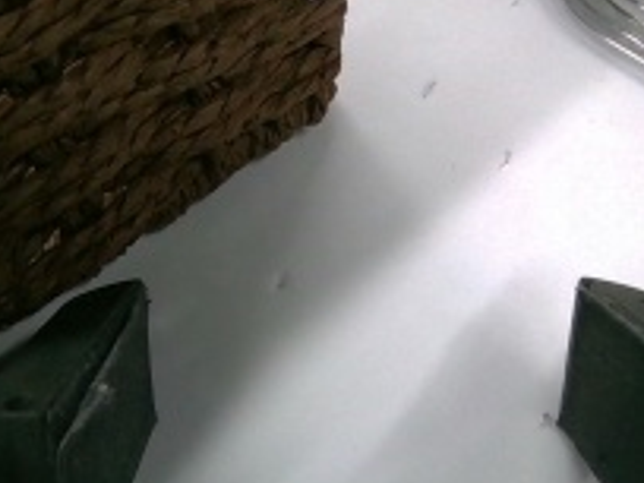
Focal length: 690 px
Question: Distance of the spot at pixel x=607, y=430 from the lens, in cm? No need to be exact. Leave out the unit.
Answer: 8

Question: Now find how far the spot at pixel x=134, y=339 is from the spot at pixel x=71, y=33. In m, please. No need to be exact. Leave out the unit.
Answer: 0.04

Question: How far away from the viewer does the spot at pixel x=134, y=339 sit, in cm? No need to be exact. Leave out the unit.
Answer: 8

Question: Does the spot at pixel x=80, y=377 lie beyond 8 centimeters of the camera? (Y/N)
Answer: N

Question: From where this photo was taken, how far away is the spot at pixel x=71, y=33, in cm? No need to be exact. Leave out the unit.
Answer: 8

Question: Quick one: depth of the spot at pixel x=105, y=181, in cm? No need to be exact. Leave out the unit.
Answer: 10

